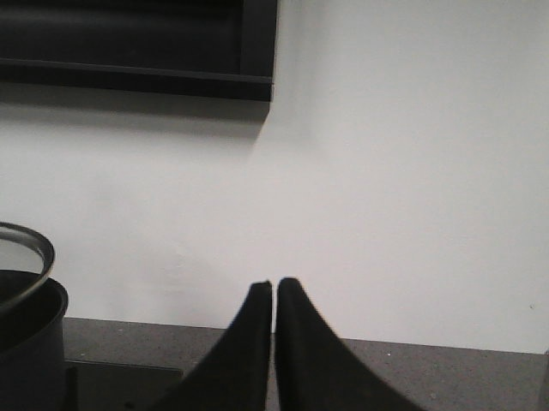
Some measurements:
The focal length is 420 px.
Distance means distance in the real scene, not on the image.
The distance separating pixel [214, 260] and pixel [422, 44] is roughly 14.9 inches.
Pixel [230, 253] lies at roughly 22.3 inches from the camera.
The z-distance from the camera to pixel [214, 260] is 22.4 inches.
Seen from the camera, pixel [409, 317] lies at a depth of 23.0 inches.
